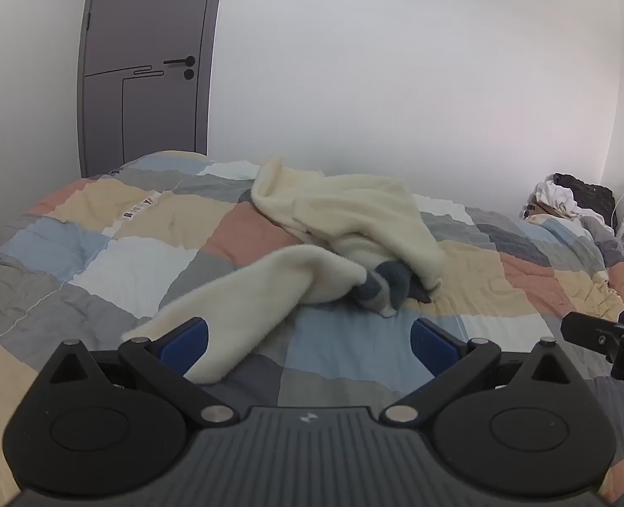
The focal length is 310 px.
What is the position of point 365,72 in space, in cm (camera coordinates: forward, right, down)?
(112.6, 22.2, -74.2)

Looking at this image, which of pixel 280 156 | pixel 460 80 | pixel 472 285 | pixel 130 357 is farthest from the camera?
pixel 460 80

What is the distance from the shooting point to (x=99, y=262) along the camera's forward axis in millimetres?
422

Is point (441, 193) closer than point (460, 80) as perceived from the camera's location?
No

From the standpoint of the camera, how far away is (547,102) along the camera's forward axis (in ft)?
3.35

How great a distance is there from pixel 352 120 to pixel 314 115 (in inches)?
6.27

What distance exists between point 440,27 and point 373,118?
1.713ft

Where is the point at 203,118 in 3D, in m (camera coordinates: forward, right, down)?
(1.285, -0.492, -0.615)

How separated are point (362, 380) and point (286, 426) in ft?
0.91

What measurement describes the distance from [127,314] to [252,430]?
379 mm

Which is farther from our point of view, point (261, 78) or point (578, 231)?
point (261, 78)

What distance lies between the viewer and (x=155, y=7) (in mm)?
1013

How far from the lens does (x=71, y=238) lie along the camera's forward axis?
18.14 inches

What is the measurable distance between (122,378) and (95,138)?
1.84 meters

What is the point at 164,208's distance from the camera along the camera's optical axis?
2.005 ft

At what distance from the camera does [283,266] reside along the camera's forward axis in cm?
35.8

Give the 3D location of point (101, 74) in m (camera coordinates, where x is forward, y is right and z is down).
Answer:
(1.185, -1.119, -0.954)

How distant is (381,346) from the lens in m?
0.36

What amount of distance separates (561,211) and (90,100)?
2.40 m

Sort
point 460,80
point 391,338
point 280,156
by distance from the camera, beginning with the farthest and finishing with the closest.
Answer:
1. point 460,80
2. point 280,156
3. point 391,338

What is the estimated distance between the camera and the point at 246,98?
1.23 meters

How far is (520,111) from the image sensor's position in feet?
3.55
